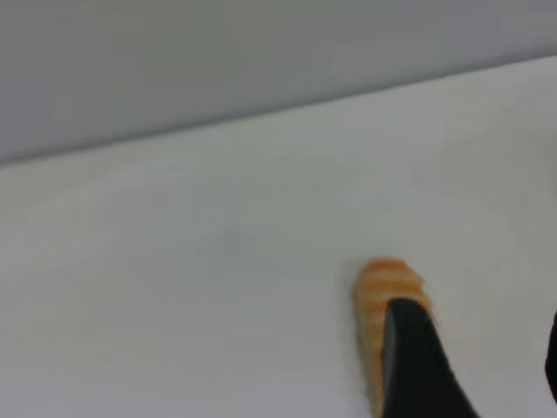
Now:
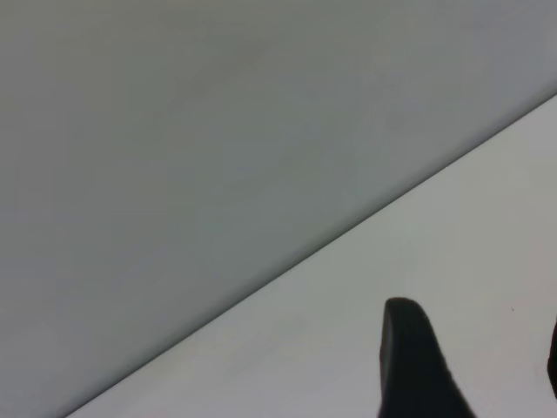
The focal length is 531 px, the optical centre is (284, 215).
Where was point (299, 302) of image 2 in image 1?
[285, 136]
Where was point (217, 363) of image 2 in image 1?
[205, 157]
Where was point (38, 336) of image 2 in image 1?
[82, 68]
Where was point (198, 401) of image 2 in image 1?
[182, 177]
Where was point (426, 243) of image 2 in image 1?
[397, 127]
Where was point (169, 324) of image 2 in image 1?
[176, 116]
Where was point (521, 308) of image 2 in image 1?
[447, 185]
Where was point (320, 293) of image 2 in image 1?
[303, 135]
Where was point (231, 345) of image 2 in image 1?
[221, 148]
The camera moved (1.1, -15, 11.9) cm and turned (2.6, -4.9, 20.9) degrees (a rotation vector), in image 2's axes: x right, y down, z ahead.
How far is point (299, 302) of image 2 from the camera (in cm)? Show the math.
In image 1: (285, 136)
Lens distortion: small
Without the rotation = (285, 136) rotated by (-2.6, 4.9, -20.9) degrees = (306, 157)
Shift in y = 157 − 302 = -145 px
Pixels from centre = 157 − 215 = -58 px
Depth = (focal length × move down − pixels from centre × move ahead) / shift = (531 × (-15) − (-58) × 11.9) / (-145) = (-7965 − (-690.2)) / (-145) = -7274.8 / (-145) = 50.2 cm
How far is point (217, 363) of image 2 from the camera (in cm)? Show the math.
In image 1: (205, 157)
Lens distortion: small
Without the rotation = (205, 157) rotated by (-2.6, 4.9, -20.9) degrees = (239, 205)
Shift in y = 205 − 363 = -158 px
Pixels from centre = 205 − 215 = -10 px
Depth = (focal length × move down − pixels from centre × move ahead) / shift = (531 × (-15) − (-10) × 11.9) / (-158) = (-7965 − (-119)) / (-158) = -7846 / (-158) = 49.7 cm
